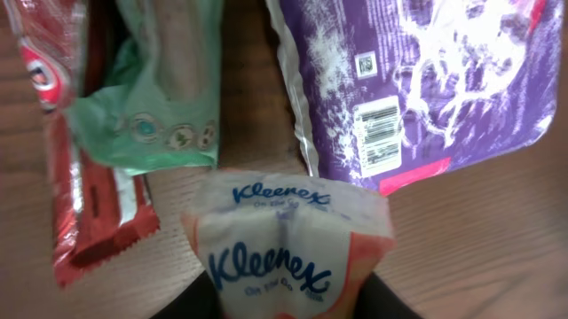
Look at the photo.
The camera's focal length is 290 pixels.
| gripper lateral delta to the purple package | right by 5.4cm |
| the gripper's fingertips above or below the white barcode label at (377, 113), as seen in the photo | below |
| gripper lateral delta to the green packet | left by 5.4cm |
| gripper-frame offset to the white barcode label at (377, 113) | right by 3.8cm, up by 3.8cm, forward by 4.2cm |
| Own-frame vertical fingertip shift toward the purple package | up |
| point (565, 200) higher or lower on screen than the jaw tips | higher |
